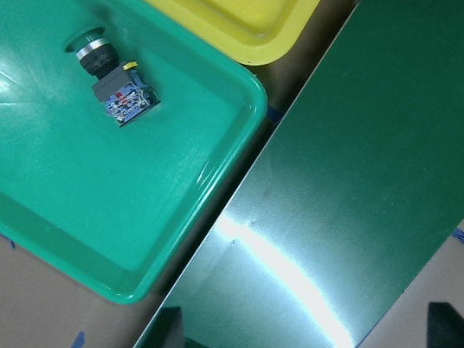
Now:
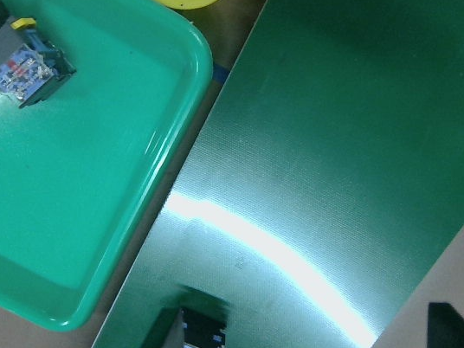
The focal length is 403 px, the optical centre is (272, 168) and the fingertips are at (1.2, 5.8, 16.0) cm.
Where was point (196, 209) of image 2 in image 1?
[236, 231]
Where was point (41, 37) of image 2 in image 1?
[139, 75]
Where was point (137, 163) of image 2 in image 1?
[198, 174]
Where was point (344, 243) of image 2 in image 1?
[345, 258]
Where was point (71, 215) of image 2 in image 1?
[140, 212]
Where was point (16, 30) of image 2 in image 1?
[126, 71]
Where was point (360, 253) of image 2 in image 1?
[356, 266]
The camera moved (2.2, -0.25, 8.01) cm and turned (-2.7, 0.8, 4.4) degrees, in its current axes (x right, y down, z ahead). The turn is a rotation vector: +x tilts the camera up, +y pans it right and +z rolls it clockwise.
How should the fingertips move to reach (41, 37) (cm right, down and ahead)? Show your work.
Same point in image 1: (139, 75)
Lens distortion: small
Corrected for the turn = (139, 75) rotated by (2.7, -0.8, -4.4) degrees = (124, 65)
Parallax in x = 124 - 41 = 83 px
Pixels from centre = 124 - 272 = -148 px
Depth = (focal length * move right - pixels from centre * move ahead) / parallax = (403 * 2.2 - (-148) * 8.01) / 83 = (886.6 - (-1185.48)) / 83 = 2072.08 / 83 = 25.0 cm
Right of the camera = (x - centre x) * depth / focal length = (41 - 272) * 25.0 / 403 = -14.3 cm
Down from the camera = (y - centre y) * depth / focal length = (37 - 168) * 25.0 / 403 = -8.1 cm
Offset = (right, down, depth) - fingertips = (-14.3, -8.1, 25.0) - (1.2, 5.8, 16.0) = (-15.5, -13.9, 9.0) cm
Between the fingers? no
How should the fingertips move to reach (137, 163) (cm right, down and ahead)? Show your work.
Same point in image 1: (198, 174)
Lens distortion: small
Corrected for the turn = (198, 174) rotated by (2.7, -0.8, -4.4) degrees = (192, 161)
Parallax in x = 192 - 137 = 55 px
Pixels from centre = 192 - 272 = -80 px
Depth = (focal length * move right - pixels from centre * move ahead) / parallax = (403 * 2.2 - (-80) * 8.01) / 55 = (886.6 - (-640.8)) / 55 = 1527.4 / 55 = 27.8 cm
Right of the camera = (x - centre x) * depth / focal length = (137 - 272) * 27.8 / 403 = -9.3 cm
Down from the camera = (y - centre y) * depth / focal length = (163 - 168) * 27.8 / 403 = -0.3 cm
Offset = (right, down, depth) - fingertips = (-9.3, -0.3, 27.8) - (1.2, 5.8, 16.0) = (-10.5, -6.1, 11.8) cm
Between the fingers? no
